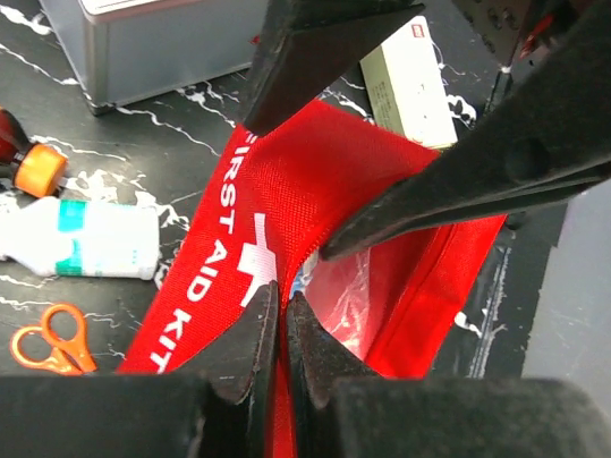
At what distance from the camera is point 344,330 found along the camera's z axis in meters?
0.190

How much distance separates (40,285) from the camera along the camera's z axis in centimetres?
26.2

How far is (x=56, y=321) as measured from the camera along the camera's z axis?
26.2cm

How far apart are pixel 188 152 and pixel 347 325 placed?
185 millimetres

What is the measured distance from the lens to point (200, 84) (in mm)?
325

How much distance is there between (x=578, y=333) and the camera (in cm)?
45.8

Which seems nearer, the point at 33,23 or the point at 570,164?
the point at 570,164

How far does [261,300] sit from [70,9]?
185 millimetres

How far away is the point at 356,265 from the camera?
18.9 cm

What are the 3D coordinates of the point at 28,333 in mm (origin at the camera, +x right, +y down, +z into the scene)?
(-166, 63, 255)

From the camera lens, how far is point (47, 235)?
231 millimetres

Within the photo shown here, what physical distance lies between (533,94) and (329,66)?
0.273 ft

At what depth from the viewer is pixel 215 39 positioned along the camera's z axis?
0.872 ft

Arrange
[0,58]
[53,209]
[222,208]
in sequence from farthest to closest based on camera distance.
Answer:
[0,58] → [53,209] → [222,208]

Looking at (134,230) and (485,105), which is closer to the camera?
(134,230)

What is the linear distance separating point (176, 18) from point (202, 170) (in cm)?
11.4

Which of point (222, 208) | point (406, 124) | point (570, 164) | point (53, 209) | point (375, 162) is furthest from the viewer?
point (406, 124)

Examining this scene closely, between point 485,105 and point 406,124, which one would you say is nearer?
point 406,124

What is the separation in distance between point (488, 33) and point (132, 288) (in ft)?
0.802

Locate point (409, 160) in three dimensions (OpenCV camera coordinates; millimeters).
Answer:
(38, -25, 166)

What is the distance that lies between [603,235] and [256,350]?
1.729ft

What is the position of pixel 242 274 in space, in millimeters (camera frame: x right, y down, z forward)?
(-24, 17, 165)

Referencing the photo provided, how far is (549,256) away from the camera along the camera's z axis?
454mm
